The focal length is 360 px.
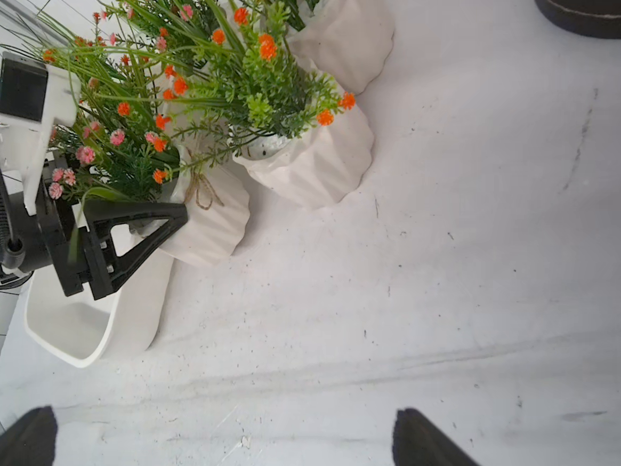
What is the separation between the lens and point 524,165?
0.25 meters

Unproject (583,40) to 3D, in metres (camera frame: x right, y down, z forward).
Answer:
(0.151, -0.104, 0.249)

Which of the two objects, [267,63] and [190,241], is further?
[190,241]

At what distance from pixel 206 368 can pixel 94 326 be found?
222mm

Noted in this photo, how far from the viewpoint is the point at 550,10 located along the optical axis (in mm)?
248

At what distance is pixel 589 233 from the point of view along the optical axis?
0.729 feet

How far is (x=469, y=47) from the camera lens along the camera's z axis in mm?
282

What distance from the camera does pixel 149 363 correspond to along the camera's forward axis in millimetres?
364

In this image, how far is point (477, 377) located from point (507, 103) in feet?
0.52

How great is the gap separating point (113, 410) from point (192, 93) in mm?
362

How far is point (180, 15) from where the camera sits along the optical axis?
264 mm

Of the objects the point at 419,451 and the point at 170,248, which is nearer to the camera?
the point at 419,451

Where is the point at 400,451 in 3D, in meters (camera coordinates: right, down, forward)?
(0.021, 0.052, 0.102)

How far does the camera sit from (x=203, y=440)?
0.30 meters

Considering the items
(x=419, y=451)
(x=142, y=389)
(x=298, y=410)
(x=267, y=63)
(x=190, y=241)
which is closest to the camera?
(x=419, y=451)

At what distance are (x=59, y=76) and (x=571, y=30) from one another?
1.003 feet

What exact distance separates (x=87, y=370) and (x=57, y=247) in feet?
0.97

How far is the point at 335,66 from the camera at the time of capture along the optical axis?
0.29m

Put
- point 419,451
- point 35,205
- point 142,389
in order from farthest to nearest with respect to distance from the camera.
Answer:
1. point 142,389
2. point 35,205
3. point 419,451

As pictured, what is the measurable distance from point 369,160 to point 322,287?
98mm

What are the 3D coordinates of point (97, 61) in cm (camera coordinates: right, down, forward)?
(-15.0, -11.4, 22.4)

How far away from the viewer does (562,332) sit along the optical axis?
21.6 cm

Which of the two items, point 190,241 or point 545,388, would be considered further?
point 190,241
